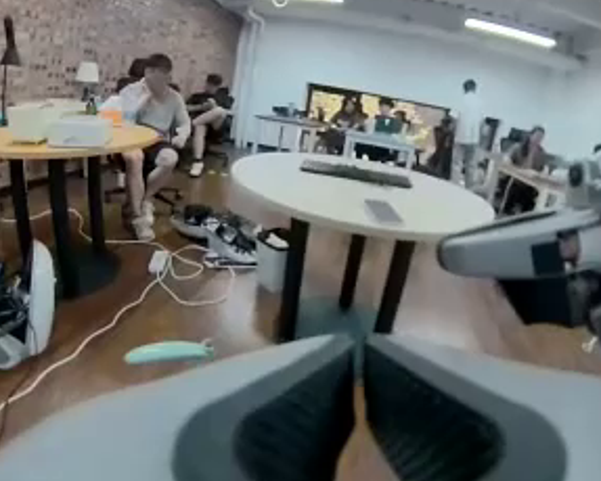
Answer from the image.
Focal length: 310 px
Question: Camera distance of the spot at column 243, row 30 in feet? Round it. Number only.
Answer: 16

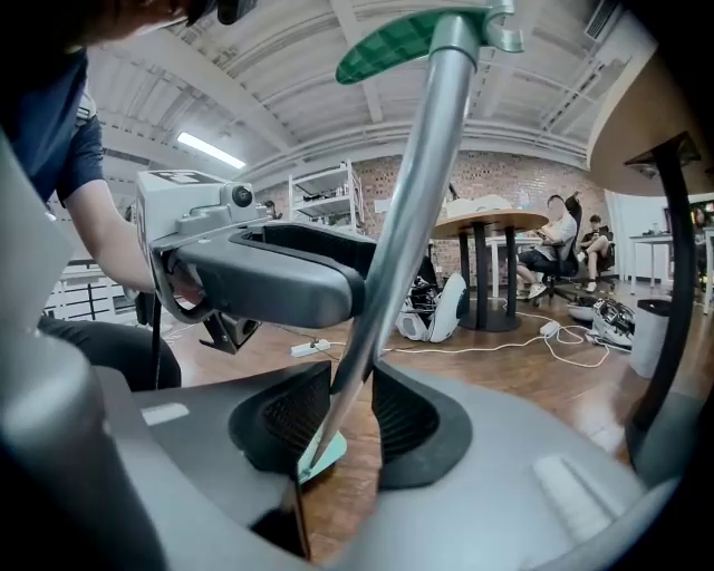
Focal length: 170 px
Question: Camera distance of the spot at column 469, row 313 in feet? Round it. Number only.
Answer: 4

